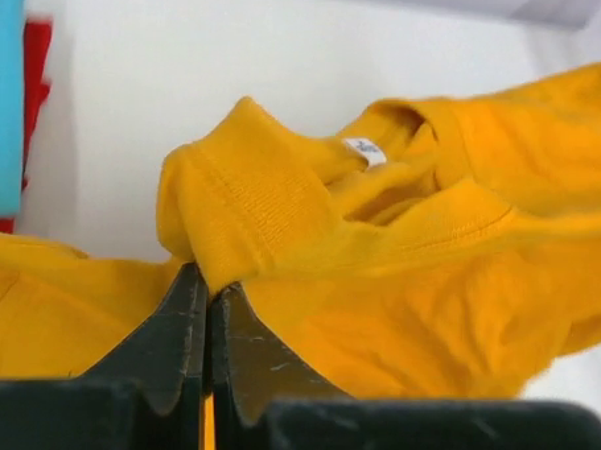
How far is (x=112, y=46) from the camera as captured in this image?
19.53 inches

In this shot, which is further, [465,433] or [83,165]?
[83,165]

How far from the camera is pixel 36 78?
43.2 cm

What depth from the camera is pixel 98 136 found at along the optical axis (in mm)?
462

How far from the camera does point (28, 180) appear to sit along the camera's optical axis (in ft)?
1.40

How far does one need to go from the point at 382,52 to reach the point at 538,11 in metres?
0.24

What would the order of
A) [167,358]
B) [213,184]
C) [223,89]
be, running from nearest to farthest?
[167,358] < [213,184] < [223,89]

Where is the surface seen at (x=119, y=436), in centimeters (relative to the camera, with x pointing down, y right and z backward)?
(1.2, -1.1, -3.2)

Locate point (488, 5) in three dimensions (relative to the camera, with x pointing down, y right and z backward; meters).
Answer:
(-0.259, 0.217, -0.707)

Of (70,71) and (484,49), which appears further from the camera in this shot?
(484,49)

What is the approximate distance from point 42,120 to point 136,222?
11.8 centimetres

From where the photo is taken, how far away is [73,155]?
0.45 meters

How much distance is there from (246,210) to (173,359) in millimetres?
59

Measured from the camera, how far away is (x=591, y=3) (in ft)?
2.33

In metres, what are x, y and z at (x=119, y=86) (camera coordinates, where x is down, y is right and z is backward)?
(-0.123, -0.161, -0.486)

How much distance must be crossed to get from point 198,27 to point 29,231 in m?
0.26

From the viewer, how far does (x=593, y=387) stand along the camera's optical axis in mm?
571

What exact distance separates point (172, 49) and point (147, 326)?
0.47 meters

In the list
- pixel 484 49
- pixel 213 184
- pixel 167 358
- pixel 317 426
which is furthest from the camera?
pixel 484 49

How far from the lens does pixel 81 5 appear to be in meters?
0.50

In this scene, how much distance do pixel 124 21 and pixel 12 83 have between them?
0.561 ft

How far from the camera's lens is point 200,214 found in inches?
5.33

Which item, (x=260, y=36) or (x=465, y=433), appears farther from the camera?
(x=260, y=36)
